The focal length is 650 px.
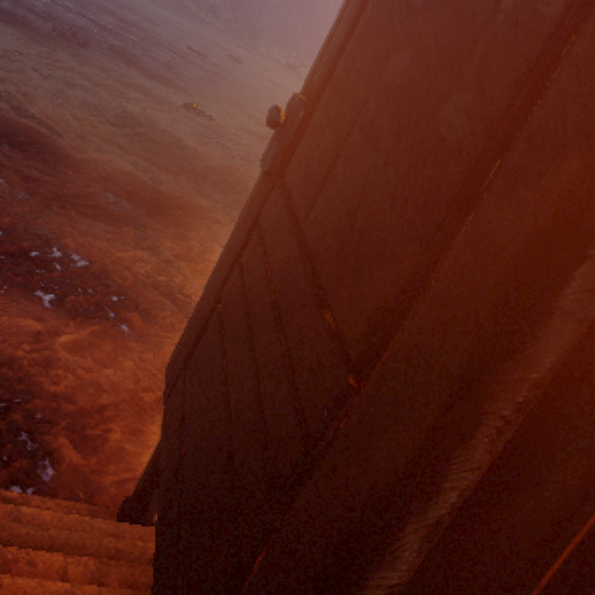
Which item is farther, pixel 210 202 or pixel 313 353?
pixel 210 202

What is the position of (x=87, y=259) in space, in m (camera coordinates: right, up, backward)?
(-1.54, 0.31, -5.13)

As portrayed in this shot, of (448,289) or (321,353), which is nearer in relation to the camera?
(448,289)

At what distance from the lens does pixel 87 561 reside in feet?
7.12

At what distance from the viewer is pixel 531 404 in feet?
2.68

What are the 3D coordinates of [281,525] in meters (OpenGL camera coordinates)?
(-0.02, -0.41, -1.22)

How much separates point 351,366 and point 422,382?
24 cm

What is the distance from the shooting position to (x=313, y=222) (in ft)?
5.25

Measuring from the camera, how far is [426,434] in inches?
34.1

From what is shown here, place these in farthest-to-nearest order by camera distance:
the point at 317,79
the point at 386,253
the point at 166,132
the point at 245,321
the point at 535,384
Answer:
the point at 166,132, the point at 317,79, the point at 245,321, the point at 386,253, the point at 535,384

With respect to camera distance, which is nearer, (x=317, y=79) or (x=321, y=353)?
(x=321, y=353)

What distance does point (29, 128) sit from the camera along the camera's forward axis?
6825 mm

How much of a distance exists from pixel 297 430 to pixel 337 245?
40 centimetres

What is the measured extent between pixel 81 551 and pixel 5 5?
10.9 metres

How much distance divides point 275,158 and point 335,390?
1130 millimetres

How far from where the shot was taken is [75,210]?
226 inches

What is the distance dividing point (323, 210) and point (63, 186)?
501 cm

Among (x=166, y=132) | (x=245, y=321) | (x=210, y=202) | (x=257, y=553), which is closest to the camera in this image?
(x=257, y=553)

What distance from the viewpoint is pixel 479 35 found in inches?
43.4

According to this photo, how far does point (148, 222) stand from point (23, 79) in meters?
3.24

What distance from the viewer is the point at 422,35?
135 cm

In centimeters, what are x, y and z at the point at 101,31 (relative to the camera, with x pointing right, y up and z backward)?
(-363, 511, -1270)

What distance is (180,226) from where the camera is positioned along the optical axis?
6.44 m
